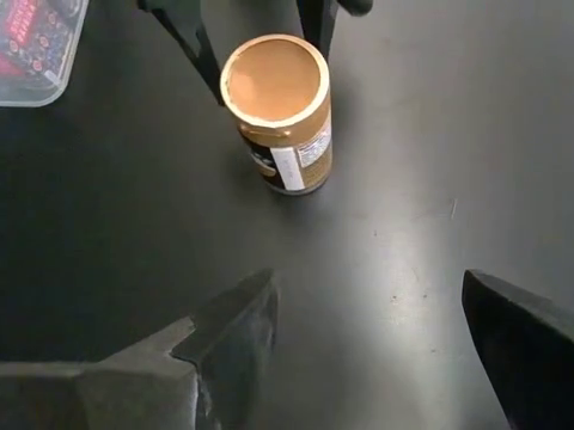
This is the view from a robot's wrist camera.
Move the end effector until it points at the cork lid seen at (275, 78) — how far in each direction, sideways and vertical in cm? Just the number. Positive means right and up. (-5, +5)
Would the gripper still be short of the cork lid seen at (275, 78) after advancing 20 cm in the direction it points? (yes/no) No.
